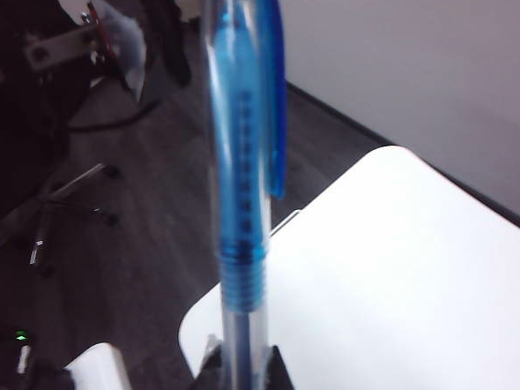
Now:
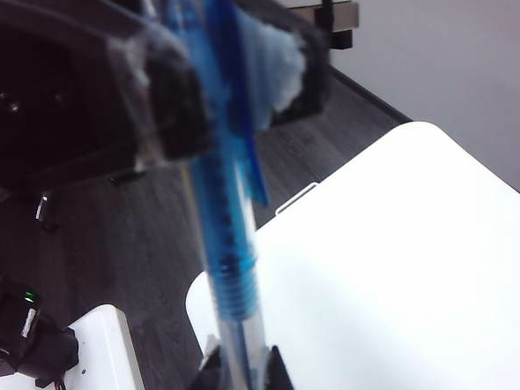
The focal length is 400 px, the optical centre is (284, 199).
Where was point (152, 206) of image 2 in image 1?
[147, 243]
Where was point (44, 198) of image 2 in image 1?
[38, 243]
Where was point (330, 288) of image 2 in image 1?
[315, 310]
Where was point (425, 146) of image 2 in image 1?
[396, 167]
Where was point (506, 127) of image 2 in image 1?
[480, 143]
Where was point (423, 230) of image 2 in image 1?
[399, 247]
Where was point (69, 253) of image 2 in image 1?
[65, 297]
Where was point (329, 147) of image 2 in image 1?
[316, 173]
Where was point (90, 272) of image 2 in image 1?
[87, 314]
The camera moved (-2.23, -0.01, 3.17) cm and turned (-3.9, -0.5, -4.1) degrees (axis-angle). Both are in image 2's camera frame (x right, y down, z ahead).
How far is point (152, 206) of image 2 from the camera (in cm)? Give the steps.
Same point in image 1: (147, 243)
Lens distortion: small
Corrected for the turn = (147, 243) rotated by (3.9, 0.5, 4.1) degrees = (150, 206)
Disparity in x = 150 - 152 = -2 px, too small to triangulate
Estimated depth ~ 195.2 cm
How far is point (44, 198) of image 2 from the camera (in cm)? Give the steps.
Same point in image 1: (38, 243)
Lens distortion: small
Corrected for the turn = (38, 243) rotated by (3.9, 0.5, 4.1) degrees = (42, 198)
Disparity in x = 42 - 44 = -2 px, too small to triangulate
Estimated depth ~ 223.6 cm
